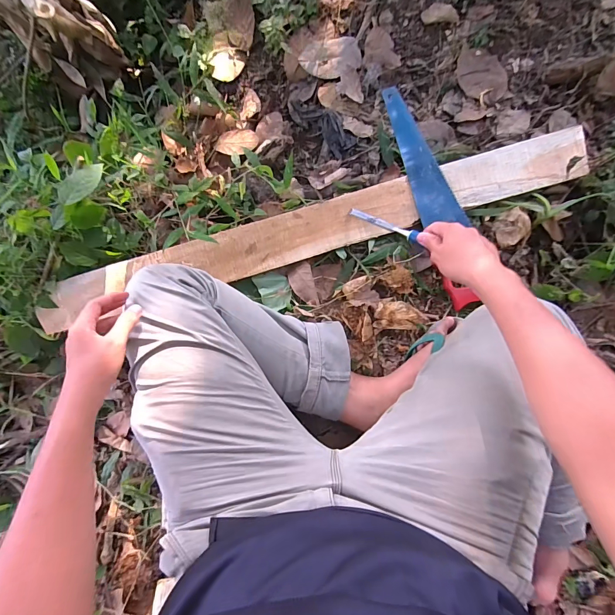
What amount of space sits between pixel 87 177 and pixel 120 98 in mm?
335

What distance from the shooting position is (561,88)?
0.662 m

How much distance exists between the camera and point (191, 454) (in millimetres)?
439

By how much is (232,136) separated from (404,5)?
0.412 metres

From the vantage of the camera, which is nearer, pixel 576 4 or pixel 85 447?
pixel 85 447

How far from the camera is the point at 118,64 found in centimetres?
75.9

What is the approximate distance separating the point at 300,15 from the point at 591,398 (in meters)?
0.797

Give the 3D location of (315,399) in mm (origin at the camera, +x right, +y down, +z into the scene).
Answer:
(12, 145, 548)

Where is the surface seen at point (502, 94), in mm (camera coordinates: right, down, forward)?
(368, -402, 657)

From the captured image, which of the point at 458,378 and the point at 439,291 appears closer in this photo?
the point at 458,378

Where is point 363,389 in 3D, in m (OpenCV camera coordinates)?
(0.091, 0.134, 0.565)

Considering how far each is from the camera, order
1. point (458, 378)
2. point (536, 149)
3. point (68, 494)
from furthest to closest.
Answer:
point (536, 149) → point (458, 378) → point (68, 494)

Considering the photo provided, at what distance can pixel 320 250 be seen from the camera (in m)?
0.640

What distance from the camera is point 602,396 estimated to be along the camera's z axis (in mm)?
311

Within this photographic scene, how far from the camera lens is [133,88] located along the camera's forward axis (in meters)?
0.797

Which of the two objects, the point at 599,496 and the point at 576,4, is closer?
the point at 599,496

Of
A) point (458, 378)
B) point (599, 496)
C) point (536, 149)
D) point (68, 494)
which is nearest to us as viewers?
point (599, 496)

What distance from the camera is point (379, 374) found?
622mm

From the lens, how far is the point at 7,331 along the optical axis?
64.1 cm

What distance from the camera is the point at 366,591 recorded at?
0.867 feet

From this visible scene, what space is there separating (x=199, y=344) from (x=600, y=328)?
77.4cm

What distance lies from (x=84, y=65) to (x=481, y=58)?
0.800 metres

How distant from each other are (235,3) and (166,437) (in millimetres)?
847
